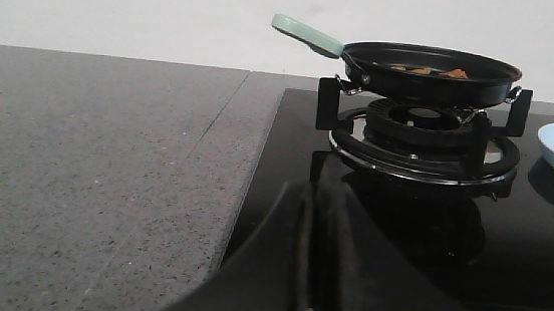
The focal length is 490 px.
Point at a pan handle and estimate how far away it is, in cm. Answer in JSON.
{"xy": [306, 36], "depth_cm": 38.2}
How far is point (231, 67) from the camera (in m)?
0.750
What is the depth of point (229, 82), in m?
0.669
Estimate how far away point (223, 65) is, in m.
0.749
